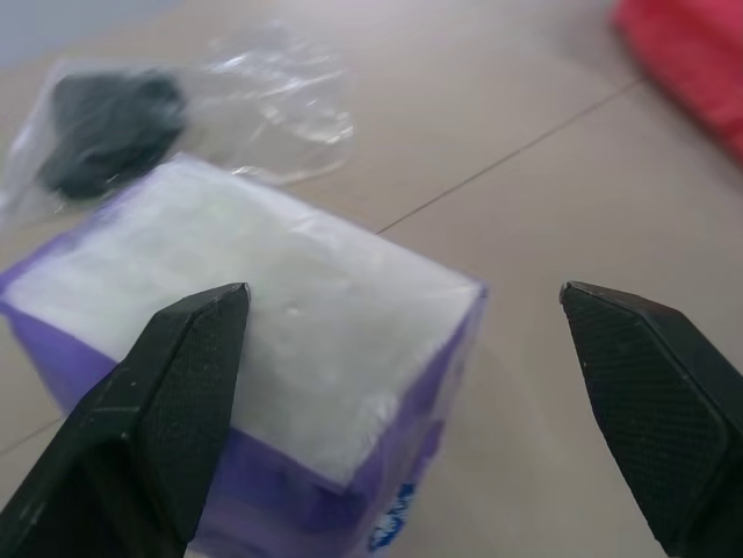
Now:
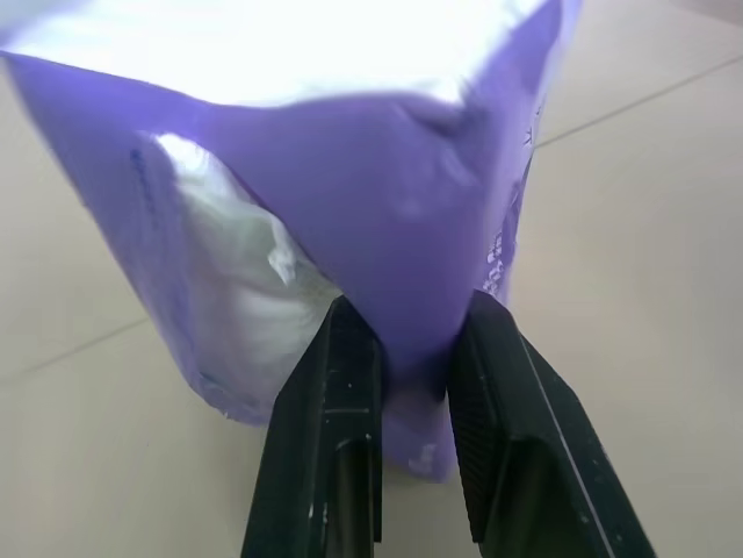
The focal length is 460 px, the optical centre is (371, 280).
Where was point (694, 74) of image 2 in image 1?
[564, 131]
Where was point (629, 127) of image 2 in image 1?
[509, 187]
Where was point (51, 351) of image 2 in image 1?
[8, 440]
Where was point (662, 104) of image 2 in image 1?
[537, 162]
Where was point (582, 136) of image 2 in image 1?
[470, 198]
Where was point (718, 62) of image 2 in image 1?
[583, 118]
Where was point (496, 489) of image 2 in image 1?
on the gripper
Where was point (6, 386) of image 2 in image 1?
out of view
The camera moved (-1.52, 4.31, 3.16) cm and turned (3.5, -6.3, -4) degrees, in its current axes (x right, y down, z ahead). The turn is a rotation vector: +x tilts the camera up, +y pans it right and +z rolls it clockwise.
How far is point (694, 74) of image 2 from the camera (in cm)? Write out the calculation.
Same point in image 1: (564, 131)
Lens distortion: small
Corrected for the turn = (564, 131) rotated by (-3.5, 6.3, 4) degrees = (632, 170)
Shift in y = 170 - 74 = 96 px
Pixels from centre = 170 - 280 = -110 px
Depth = (focal length * move down - pixels from centre * move ahead) / shift = (460 * 4.31 - (-110) * 3.16) / 96 = (1982.6 - (-347.6)) / 96 = 2330.2 / 96 = 24.3 cm
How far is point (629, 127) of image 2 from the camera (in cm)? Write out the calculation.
Same point in image 1: (509, 187)
Lens distortion: small
Corrected for the turn = (509, 187) rotated by (-3.5, 6.3, 4) degrees = (570, 225)
Shift in y = 225 - 127 = 98 px
Pixels from centre = 225 - 280 = -55 px
Depth = (focal length * move down - pixels from centre * move ahead) / shift = (460 * 4.31 - (-55) * 3.16) / 98 = (1982.6 - (-173.8)) / 98 = 2156.4 / 98 = 22.0 cm
